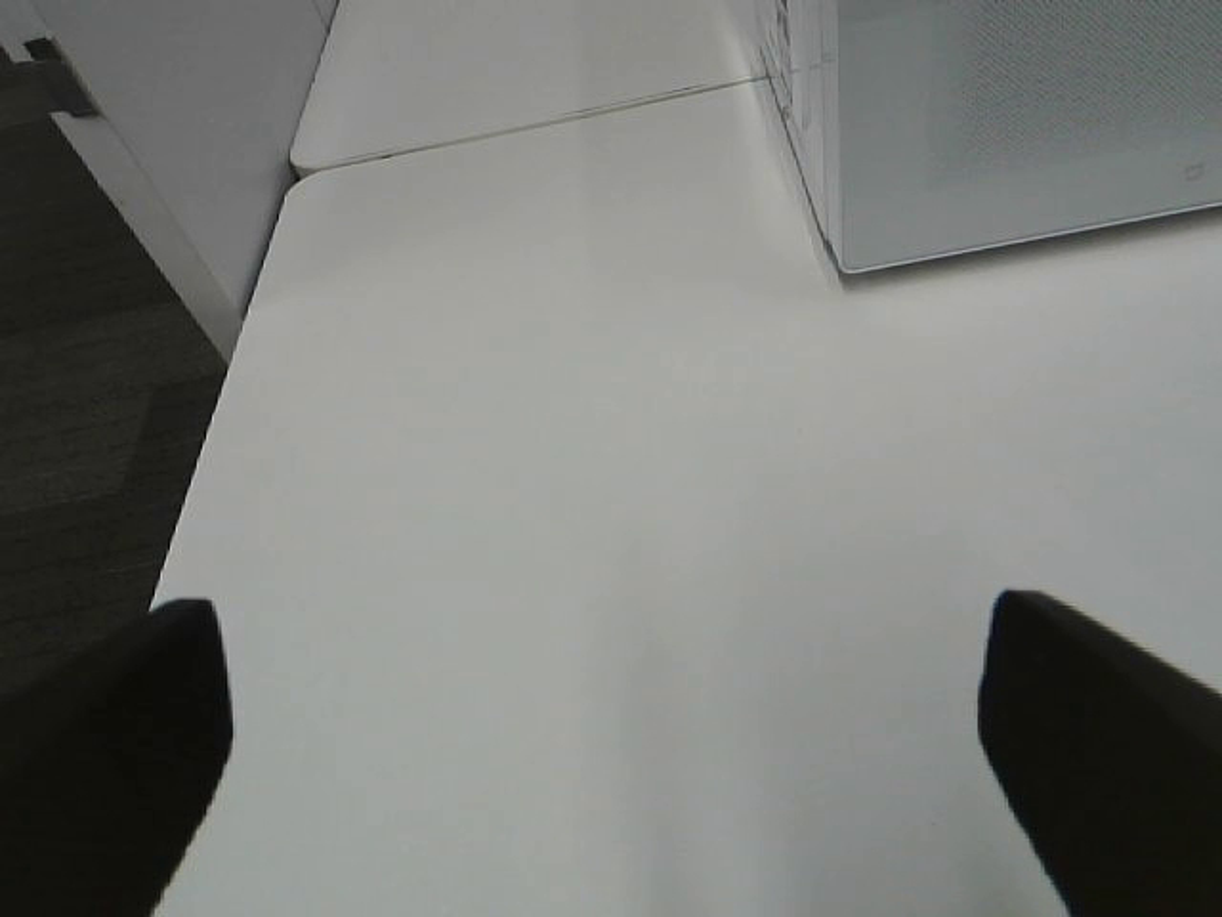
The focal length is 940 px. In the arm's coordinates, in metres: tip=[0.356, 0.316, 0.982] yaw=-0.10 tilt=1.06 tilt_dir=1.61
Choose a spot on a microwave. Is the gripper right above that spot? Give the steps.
Microwave: pixel (1012, 134)
Spot straight below the gripper: below the picture
Gap right in the picture ≈ 0.159 m
Gap up in the picture ≈ 0.347 m
Picture right, in the arm's axes = (cos(yaw), sin(yaw)) = (cos(-0.10), sin(-0.10)) = (0.995, -0.100)
Picture up, in the arm's axes = (-sin(yaw), cos(yaw)) = (0.100, 0.995)
Move = gap right × picture right + gap up × picture up = 0.159 × (0.995, -0.100) + 0.347 × (0.100, 0.995) = (0.193, 0.329) m
Goal = tip + move = (0.356, 0.316) + (0.193, 0.329) = (0.549, 0.645) m
Distance to move = √(0.193² + 0.329²) = 0.381 m
Lined up (within 0.02 m)? 0.381 ≥ 0.02, so no
